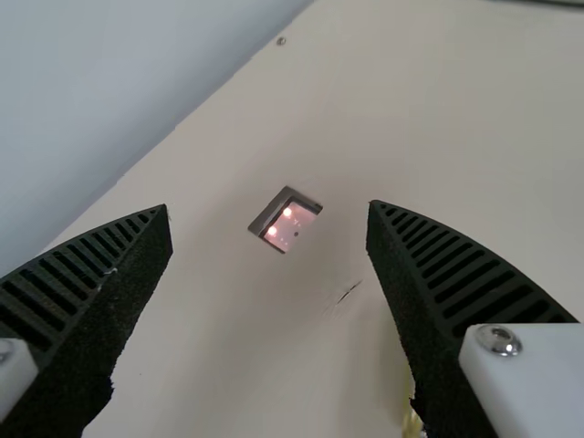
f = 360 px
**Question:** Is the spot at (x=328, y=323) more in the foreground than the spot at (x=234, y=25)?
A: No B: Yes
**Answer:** B: Yes

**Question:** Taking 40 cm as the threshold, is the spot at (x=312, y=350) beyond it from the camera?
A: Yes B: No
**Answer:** B: No

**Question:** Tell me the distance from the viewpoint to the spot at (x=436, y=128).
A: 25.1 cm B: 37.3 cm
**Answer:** B: 37.3 cm

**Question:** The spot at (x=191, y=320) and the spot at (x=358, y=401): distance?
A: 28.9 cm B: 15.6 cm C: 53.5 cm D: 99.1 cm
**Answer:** B: 15.6 cm

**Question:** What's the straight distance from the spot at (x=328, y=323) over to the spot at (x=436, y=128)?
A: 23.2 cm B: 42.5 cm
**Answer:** A: 23.2 cm

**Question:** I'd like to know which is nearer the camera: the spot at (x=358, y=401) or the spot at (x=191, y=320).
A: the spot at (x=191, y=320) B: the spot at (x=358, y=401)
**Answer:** B: the spot at (x=358, y=401)

